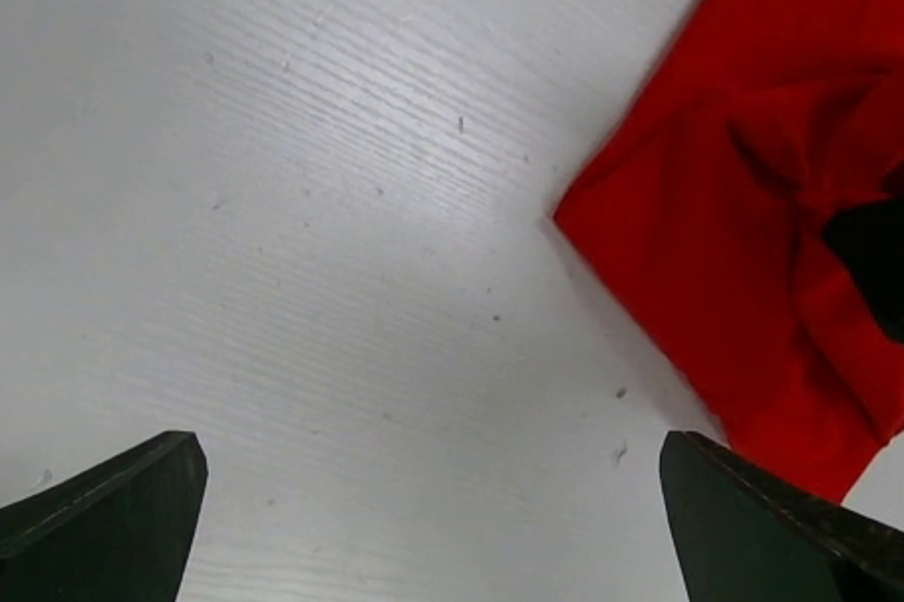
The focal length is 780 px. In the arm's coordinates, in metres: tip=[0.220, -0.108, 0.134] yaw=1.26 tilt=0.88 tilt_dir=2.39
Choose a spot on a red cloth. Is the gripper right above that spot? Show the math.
Red cloth: pixel (883, 34)
Spot straight below the gripper: (270, 372)
Gap right in the picture ~ 0.288 m
Gap up in the picture ~ 0.141 m
Picture right, in the arm's axes = (cos(yaw), sin(yaw)) = (cos(1.26), sin(1.26)) = (0.306, 0.952)
Picture up, in the arm's axes = (-sin(yaw), cos(yaw)) = (-0.952, 0.306)
Move = gap right * picture right + gap up * picture up = 0.288 * (0.306, 0.952) + 0.141 * (-0.952, 0.306) = (-0.046, 0.317) m
New position = tip + move = (0.220, -0.108) + (-0.046, 0.317) = (0.174, 0.209) m
Distance to move = sqrt((-0.046)**2 + 0.317**2) = 0.320 m
Lined up (within 0.02 m)? 0.320 >= 0.02, so no
